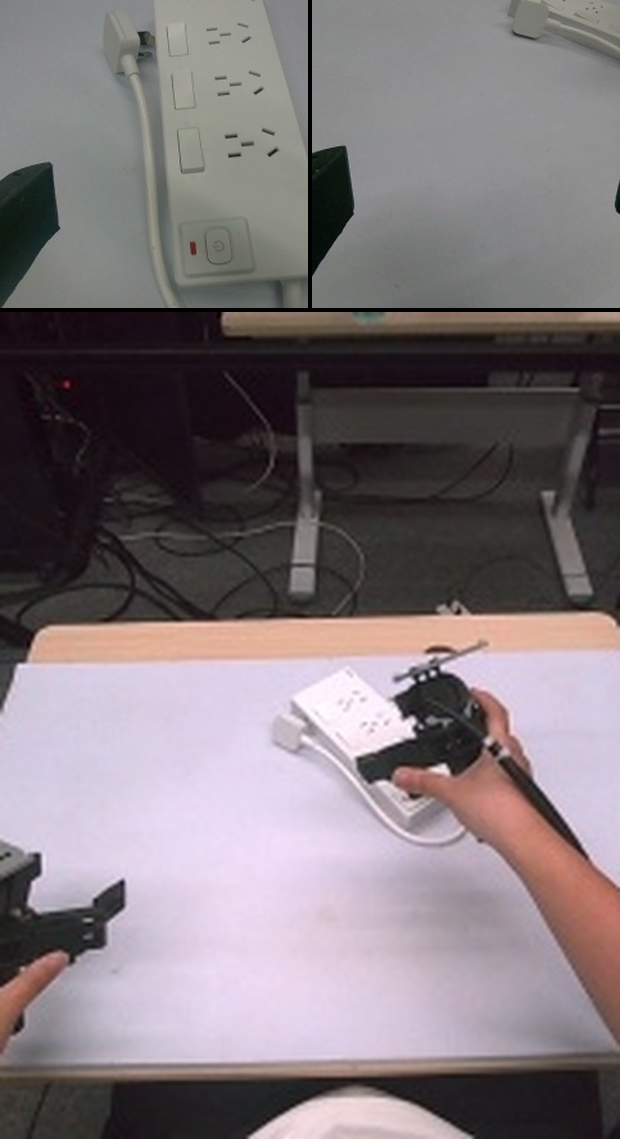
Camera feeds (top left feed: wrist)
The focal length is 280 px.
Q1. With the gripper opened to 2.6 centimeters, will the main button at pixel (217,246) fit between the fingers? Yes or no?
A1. yes

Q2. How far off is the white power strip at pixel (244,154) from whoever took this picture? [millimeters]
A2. ~169 millimeters

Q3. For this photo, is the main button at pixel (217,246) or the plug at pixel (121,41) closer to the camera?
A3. the main button

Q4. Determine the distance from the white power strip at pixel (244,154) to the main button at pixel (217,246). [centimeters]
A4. ~5.7 centimeters

